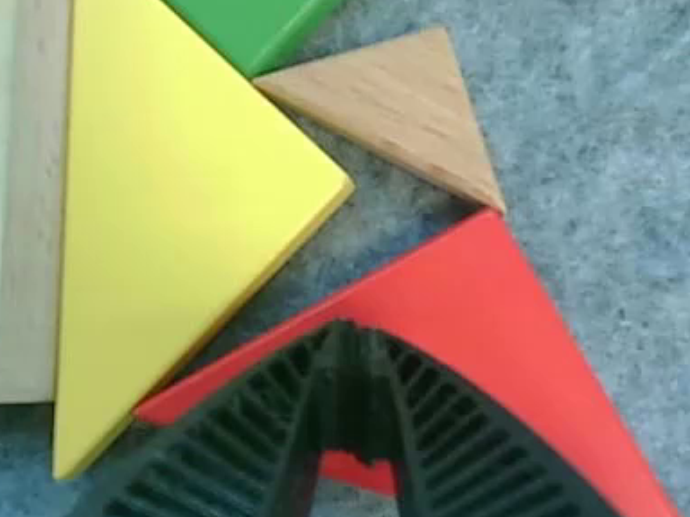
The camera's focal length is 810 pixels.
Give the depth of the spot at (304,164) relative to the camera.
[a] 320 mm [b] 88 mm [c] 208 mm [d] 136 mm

d

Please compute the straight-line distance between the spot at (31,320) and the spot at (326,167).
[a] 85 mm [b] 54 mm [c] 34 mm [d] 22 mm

b

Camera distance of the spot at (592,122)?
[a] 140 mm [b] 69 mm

a

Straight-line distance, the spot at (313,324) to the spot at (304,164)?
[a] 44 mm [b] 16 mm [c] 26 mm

c

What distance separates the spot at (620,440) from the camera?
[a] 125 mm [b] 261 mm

a

